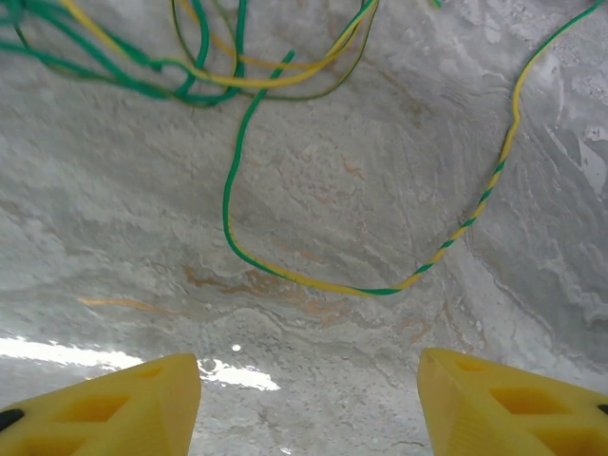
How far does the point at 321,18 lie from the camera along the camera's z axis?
0.17 m

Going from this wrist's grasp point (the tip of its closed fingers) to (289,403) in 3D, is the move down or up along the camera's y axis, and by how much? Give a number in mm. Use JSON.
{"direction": "down", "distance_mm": 46}

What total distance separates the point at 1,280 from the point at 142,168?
0.07 meters

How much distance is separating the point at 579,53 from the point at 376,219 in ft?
0.57

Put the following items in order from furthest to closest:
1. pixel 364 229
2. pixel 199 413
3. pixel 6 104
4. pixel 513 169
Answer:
1. pixel 513 169
2. pixel 364 229
3. pixel 199 413
4. pixel 6 104

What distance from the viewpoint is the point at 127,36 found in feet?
0.48

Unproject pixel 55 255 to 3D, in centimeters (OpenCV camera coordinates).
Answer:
(-9.6, 1.0, 14.1)

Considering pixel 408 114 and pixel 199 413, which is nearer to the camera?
pixel 199 413

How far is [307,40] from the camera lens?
172 mm

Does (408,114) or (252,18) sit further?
(408,114)

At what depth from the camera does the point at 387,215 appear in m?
0.19

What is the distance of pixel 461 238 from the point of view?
20.2 cm

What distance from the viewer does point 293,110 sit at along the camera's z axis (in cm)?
17.0

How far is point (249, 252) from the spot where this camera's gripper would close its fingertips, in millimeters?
80

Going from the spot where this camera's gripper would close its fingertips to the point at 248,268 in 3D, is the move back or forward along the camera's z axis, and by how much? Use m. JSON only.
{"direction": "forward", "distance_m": 0.072}

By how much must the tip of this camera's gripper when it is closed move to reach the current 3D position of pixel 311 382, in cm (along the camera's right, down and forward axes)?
(0.2, 3.8, 8.2)

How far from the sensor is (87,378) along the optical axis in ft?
0.48

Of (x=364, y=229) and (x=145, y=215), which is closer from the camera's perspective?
(x=145, y=215)

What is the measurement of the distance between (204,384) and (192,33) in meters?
0.15

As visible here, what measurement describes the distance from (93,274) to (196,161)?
2.40 inches

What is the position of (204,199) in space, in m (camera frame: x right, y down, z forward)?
(-0.043, -0.013, 0.159)

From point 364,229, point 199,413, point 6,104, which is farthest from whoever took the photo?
point 364,229

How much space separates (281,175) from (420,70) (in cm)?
9.4

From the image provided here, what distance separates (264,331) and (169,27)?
0.14m

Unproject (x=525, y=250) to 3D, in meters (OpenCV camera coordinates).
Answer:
(0.130, 0.013, 0.217)

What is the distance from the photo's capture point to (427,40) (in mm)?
193

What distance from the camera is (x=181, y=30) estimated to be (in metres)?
0.15
